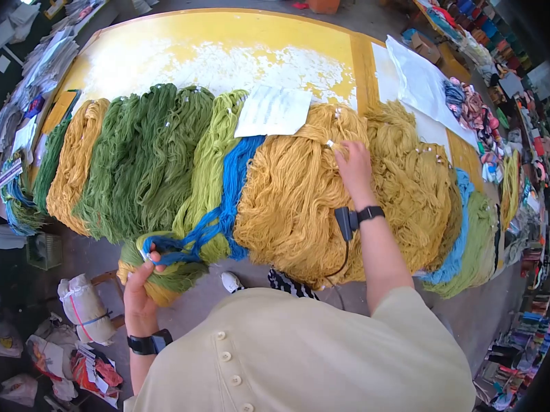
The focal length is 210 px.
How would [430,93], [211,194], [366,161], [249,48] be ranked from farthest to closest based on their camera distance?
[430,93] → [249,48] → [211,194] → [366,161]

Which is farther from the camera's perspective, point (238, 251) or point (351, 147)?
point (238, 251)

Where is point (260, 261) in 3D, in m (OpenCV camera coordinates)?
(-0.042, 0.164, 0.615)

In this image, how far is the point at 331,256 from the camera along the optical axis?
567 mm

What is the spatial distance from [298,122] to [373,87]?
1.766ft

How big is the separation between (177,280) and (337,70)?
0.94 meters

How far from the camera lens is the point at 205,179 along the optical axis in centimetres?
57.5

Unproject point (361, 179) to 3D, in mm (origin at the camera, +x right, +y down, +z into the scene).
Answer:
(186, -56, 424)

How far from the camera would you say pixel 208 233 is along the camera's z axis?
1.760 feet

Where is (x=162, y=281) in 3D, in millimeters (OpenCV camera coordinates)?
(-182, 123, 294)

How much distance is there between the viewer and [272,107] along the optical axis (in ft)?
1.97

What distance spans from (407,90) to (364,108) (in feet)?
1.09

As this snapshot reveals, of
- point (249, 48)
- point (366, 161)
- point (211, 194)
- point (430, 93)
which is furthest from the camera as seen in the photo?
point (430, 93)

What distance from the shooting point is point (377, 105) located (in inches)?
29.54

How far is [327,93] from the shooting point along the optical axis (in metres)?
0.73

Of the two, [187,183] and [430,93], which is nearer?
[187,183]

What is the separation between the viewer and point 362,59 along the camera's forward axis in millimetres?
762

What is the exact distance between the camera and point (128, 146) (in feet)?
1.65

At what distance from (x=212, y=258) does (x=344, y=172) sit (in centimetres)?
41.1

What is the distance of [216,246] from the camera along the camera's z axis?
544mm

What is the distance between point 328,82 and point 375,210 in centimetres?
61.5

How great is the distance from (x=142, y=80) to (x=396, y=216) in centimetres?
108.4
